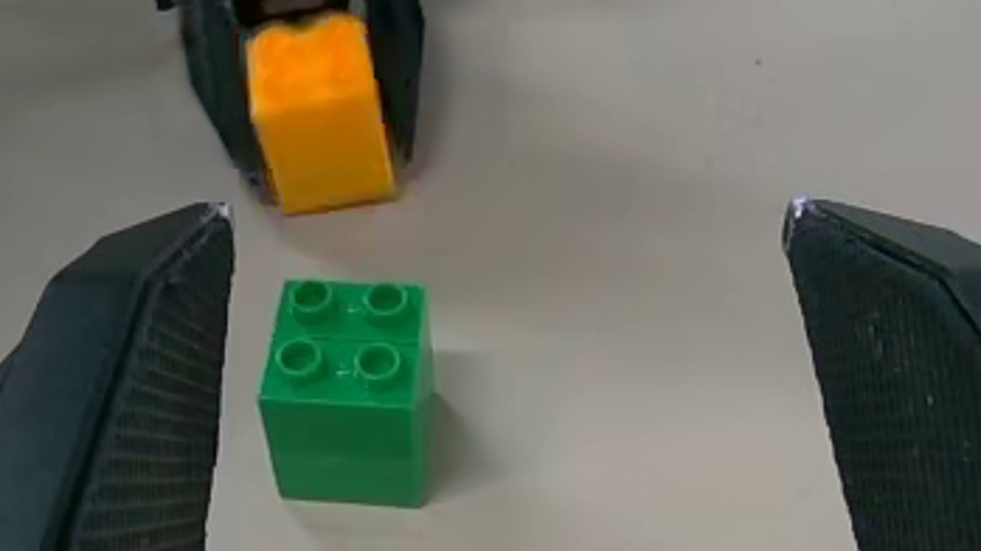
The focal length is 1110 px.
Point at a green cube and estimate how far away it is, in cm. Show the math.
Location: (347, 378)
Edge pixels: (342, 500), (350, 284)
Size in the image = sqrt((350 - 342)^2 + (500 - 284)^2) = 216 px
True size ≈ 4.6 cm
Distance = focal length * true size / size in the image = 1110 * 4.6 / 216 = 23.6 cm
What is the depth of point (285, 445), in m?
0.230
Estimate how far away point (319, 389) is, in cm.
22.3
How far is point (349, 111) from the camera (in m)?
0.294
